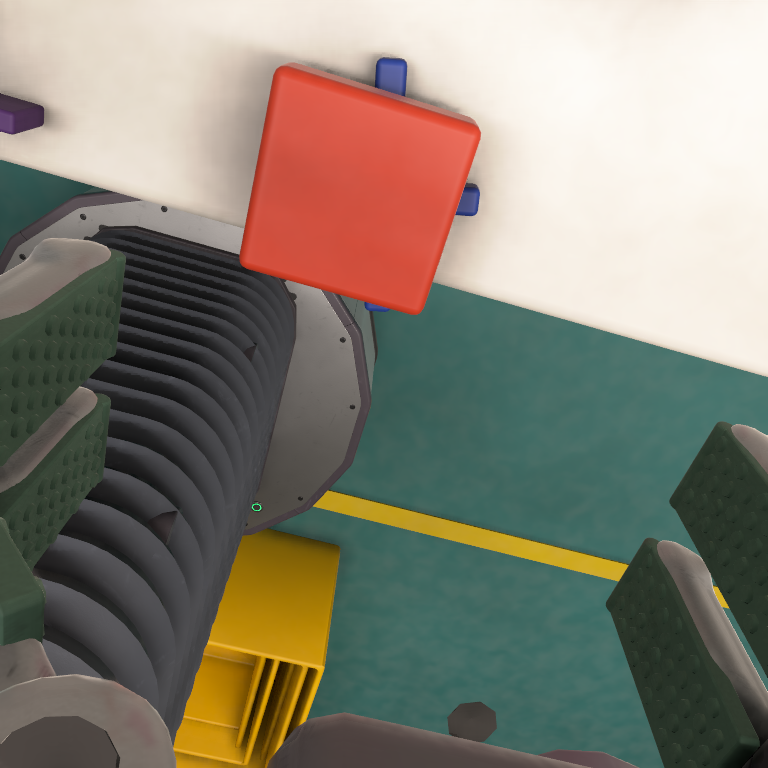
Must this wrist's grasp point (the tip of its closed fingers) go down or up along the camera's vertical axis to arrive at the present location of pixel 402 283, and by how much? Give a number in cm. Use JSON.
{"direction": "up", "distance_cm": 6.0}

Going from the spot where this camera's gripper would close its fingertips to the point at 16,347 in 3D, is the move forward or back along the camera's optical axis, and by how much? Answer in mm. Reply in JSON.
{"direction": "back", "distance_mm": 47}

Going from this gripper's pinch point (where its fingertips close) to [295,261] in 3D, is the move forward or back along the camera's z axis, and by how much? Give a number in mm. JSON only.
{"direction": "forward", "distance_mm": 177}

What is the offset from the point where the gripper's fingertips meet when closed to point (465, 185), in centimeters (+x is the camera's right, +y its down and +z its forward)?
(3.7, -10.8, 19.2)

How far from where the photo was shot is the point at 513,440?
53.13 inches

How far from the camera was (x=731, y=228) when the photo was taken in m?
0.34

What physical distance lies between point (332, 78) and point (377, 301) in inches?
3.84

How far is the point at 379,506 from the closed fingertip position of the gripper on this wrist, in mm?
1320

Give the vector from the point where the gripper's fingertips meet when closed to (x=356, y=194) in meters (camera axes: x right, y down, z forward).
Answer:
(-0.014, -0.096, 0.161)

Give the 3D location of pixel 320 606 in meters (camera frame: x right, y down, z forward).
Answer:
(-0.124, 0.434, 1.329)

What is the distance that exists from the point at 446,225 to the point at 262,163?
0.08 meters

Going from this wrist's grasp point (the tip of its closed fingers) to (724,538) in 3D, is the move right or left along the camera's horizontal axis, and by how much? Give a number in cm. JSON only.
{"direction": "right", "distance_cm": 5.7}

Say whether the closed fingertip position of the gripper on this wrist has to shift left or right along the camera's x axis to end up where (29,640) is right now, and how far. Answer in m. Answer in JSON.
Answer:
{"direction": "left", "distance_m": 0.032}

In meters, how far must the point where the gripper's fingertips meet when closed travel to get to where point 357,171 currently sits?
0.19

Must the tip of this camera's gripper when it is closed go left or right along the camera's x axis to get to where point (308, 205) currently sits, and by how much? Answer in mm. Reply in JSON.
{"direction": "left", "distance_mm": 36}

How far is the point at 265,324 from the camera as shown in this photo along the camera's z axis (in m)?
0.82

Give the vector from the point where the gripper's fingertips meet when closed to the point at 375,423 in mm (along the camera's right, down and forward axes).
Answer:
(-19, 65, 1207)

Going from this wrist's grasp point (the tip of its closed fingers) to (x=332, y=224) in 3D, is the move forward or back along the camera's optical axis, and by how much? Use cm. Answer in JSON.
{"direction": "forward", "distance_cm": 16.8}

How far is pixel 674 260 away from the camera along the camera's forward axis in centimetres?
35.0

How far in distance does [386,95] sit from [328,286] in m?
0.09
